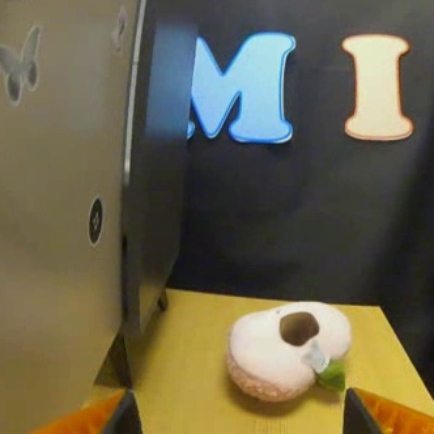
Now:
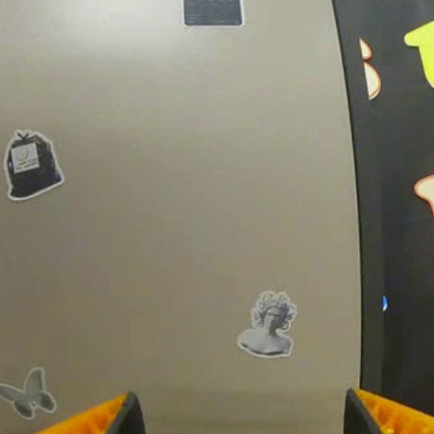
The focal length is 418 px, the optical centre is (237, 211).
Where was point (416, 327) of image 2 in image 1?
[319, 166]
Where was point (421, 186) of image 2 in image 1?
[348, 42]
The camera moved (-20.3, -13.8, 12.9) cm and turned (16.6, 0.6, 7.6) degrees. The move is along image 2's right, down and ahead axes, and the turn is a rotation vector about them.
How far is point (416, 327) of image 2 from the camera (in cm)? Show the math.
Same point in image 1: (319, 166)
Lens distortion: too large to triangulate
Estimated depth ≈ 78.5 cm
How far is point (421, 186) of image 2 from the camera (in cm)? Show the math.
Same point in image 1: (348, 42)
Lens distortion: too large to triangulate
Estimated depth ≈ 86.4 cm
